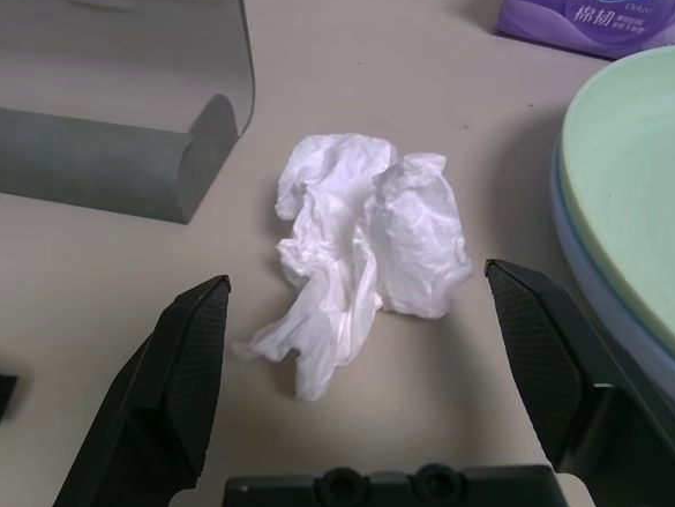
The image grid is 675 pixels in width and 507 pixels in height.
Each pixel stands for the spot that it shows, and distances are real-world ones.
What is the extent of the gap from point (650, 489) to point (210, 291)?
92 mm

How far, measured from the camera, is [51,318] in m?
0.143

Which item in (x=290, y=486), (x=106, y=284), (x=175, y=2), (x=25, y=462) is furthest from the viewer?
(x=175, y=2)

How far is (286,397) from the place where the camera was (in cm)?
13.2

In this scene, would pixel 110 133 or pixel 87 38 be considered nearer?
pixel 110 133

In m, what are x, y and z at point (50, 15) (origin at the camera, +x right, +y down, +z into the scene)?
(-0.149, -0.124, 0.233)

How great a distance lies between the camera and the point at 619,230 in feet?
0.567

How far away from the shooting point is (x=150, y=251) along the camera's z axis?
163 mm

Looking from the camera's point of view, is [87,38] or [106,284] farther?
[87,38]

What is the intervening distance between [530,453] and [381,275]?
65mm

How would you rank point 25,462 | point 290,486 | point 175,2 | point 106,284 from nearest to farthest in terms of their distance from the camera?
point 290,486 → point 25,462 → point 106,284 → point 175,2

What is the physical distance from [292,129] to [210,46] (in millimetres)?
63

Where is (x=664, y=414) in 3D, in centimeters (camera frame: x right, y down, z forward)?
(4.9, 2.4, 6.9)

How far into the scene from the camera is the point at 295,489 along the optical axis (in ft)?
0.201

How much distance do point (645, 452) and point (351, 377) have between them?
81 mm

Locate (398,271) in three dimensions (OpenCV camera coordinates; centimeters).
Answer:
(1.9, 0.6, 13.9)

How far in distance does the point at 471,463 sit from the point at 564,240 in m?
0.075

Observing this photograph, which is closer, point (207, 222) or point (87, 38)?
point (207, 222)

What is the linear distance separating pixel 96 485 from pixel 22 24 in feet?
0.884

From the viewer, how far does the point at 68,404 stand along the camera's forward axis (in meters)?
0.126

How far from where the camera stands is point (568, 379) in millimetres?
83

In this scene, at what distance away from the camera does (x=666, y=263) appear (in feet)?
0.543

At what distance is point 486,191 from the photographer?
19.5 cm
